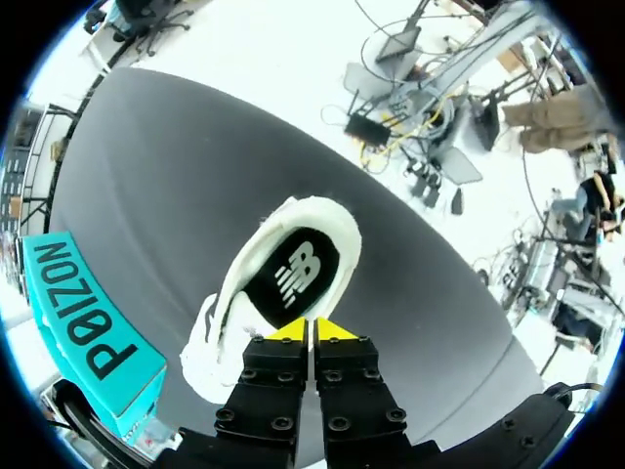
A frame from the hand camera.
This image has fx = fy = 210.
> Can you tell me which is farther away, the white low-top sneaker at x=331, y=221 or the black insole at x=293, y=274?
The black insole is the more distant one.
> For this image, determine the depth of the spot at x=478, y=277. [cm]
About 23.4cm from the camera.
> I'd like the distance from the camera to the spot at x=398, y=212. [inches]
That's 8.7in.
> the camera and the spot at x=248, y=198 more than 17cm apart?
yes
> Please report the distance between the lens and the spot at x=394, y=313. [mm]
It's 232mm away.
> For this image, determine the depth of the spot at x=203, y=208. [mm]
Depth: 215mm.
